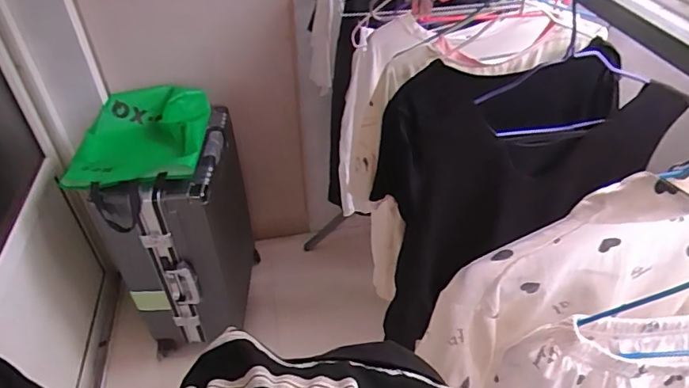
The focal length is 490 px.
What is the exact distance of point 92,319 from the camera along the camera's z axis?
4.767 ft

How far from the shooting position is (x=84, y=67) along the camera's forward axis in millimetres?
1153

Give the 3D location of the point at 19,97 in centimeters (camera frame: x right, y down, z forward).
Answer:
(-74.6, -22.1, 113.1)

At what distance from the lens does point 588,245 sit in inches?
20.26

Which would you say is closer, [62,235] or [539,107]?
[539,107]

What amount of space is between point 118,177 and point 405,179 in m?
0.65

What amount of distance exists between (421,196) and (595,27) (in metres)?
0.39

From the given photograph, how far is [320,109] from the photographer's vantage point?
4.370 ft

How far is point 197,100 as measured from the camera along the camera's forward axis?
1155 millimetres

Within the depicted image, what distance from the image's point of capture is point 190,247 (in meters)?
1.17

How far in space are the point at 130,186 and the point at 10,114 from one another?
358mm

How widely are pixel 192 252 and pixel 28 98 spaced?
51.6 centimetres

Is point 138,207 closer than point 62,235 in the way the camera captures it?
Yes

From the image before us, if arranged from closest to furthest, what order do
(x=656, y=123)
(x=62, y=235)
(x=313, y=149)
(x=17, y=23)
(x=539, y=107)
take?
(x=656, y=123), (x=539, y=107), (x=17, y=23), (x=62, y=235), (x=313, y=149)

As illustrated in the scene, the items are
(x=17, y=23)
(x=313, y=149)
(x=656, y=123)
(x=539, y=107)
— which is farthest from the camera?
(x=313, y=149)

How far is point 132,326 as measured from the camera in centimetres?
141.2

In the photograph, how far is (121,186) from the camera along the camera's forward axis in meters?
1.07

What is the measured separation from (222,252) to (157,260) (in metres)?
0.36

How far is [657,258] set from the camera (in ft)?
1.74

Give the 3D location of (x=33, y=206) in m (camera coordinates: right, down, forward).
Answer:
(-0.750, 0.030, 1.188)

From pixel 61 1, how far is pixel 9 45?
15.7 cm

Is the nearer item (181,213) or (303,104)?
(181,213)

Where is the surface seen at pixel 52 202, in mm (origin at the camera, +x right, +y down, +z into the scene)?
(-750, 21, 1267)
